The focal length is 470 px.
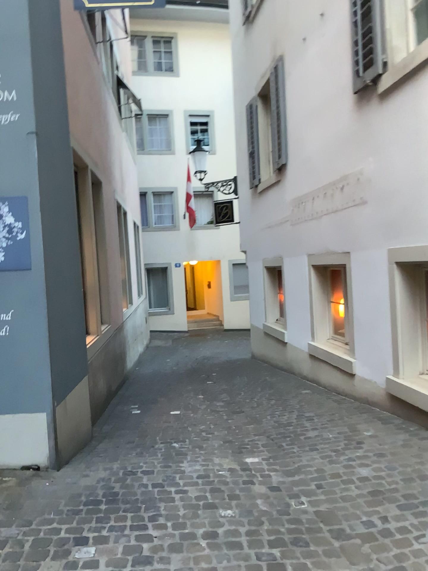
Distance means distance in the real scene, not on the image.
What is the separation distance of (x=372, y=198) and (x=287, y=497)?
286 cm

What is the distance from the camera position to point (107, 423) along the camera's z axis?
4562 mm

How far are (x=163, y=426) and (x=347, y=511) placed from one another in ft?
7.15

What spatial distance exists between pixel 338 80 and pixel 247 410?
11.8ft

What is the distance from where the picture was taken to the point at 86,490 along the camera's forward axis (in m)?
2.88

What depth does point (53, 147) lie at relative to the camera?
3.64 m

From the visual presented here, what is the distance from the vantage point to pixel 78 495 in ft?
9.25

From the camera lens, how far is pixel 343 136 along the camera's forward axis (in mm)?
4977

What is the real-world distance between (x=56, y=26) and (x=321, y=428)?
4.02m

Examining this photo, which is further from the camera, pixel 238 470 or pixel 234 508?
pixel 238 470

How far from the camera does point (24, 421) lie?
323cm

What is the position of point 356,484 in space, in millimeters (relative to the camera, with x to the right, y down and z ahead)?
(886, 1263, 2918)

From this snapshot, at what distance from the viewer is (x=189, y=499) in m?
2.77

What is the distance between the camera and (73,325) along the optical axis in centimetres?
388

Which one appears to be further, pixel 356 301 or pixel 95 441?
pixel 356 301

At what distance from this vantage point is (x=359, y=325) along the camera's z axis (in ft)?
16.1

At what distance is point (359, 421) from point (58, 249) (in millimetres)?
2908

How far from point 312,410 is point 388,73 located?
3165mm

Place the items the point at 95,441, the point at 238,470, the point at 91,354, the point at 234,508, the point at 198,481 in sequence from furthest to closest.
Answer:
the point at 91,354 → the point at 95,441 → the point at 238,470 → the point at 198,481 → the point at 234,508

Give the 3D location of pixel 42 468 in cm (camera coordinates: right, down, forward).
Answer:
(-116, 128, 321)

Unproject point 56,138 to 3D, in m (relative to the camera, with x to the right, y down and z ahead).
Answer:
(-1.23, -1.10, 3.70)

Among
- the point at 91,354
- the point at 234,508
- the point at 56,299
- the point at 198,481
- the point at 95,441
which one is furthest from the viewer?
the point at 91,354
